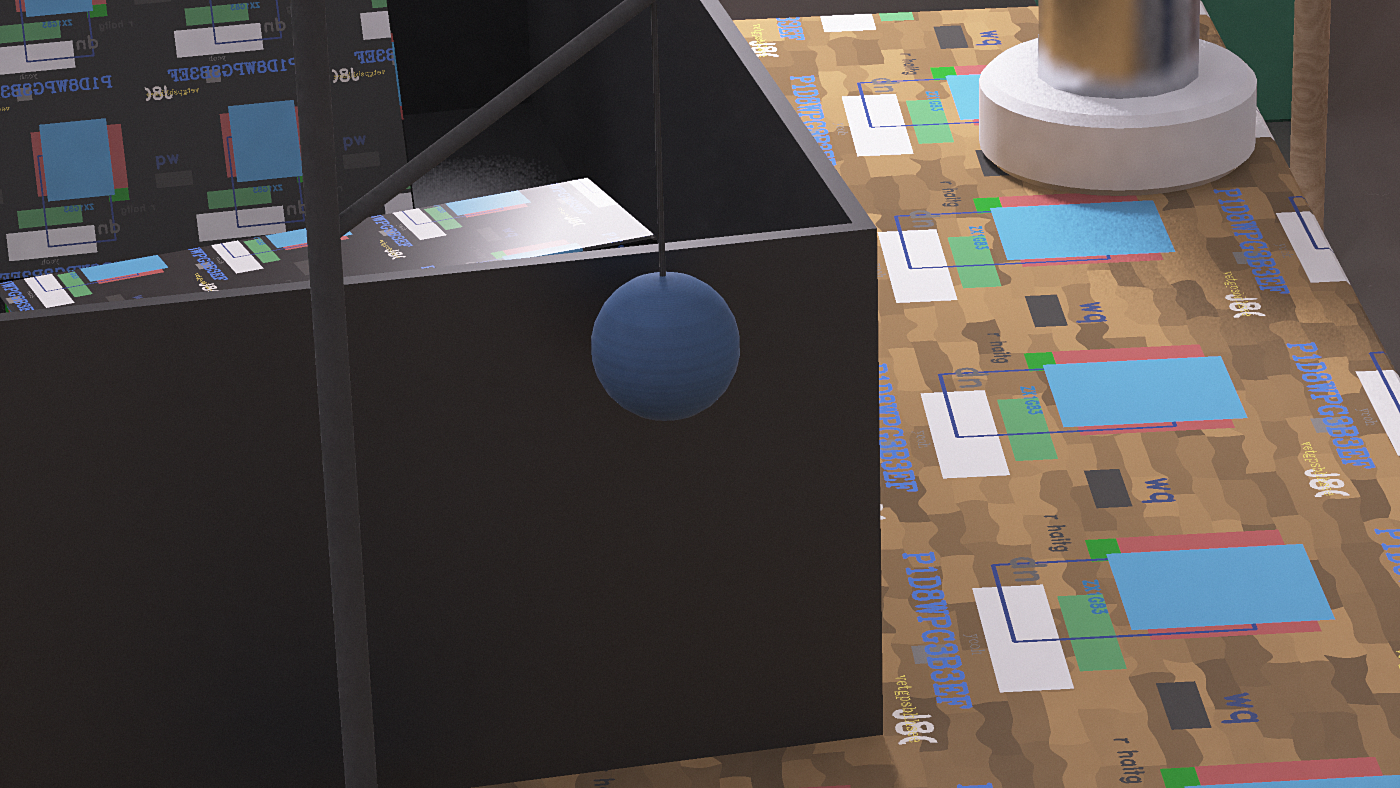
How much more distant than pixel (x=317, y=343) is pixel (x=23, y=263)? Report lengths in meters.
0.45 m
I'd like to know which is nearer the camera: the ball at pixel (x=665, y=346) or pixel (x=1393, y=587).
the ball at pixel (x=665, y=346)
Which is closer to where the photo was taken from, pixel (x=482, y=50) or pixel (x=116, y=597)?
pixel (x=116, y=597)
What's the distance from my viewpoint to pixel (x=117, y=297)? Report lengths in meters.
1.29 m
